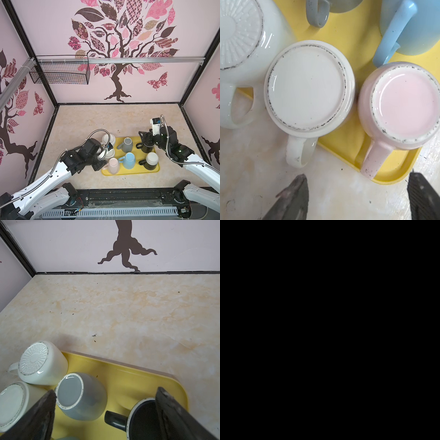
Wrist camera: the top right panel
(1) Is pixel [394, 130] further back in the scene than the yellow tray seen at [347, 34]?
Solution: no
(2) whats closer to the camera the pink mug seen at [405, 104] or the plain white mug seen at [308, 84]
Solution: the pink mug
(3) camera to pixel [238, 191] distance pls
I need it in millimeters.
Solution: 270 millimeters
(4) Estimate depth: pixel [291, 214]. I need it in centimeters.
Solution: 8.5 centimeters
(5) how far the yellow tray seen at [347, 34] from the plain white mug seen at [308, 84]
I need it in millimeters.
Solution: 111 millimeters
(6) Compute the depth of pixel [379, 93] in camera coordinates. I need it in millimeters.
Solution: 132 millimeters
